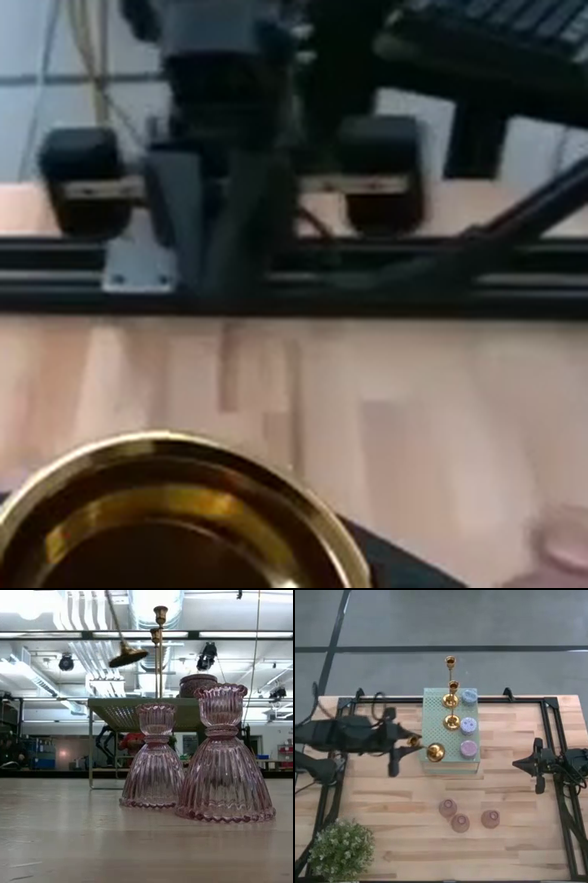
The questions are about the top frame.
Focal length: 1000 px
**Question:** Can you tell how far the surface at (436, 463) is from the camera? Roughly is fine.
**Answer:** I'd estimate 618 mm.

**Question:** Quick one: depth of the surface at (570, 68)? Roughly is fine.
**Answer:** It's 833 mm away.

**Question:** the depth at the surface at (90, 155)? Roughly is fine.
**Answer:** Roughly 508 mm from the viewpoint.

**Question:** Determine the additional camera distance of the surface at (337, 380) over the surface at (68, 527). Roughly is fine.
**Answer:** Depth difference is 583 mm.

